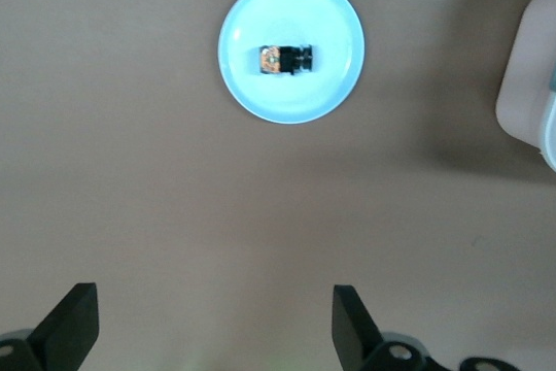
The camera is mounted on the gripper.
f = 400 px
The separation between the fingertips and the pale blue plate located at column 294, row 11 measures 43.6 centimetres.
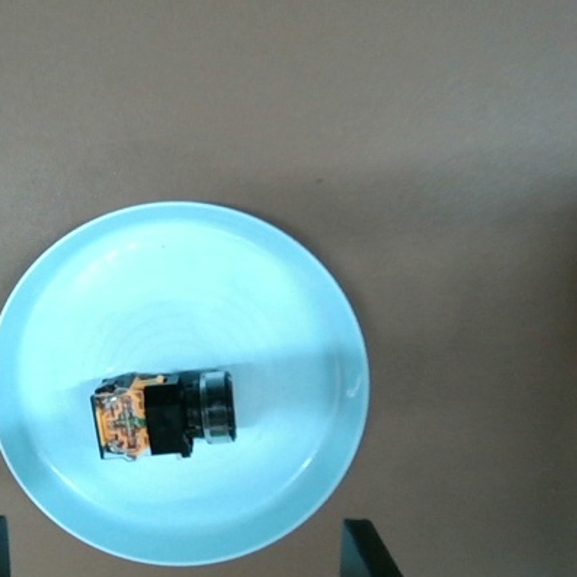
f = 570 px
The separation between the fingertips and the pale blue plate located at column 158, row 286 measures 14.5 centimetres.
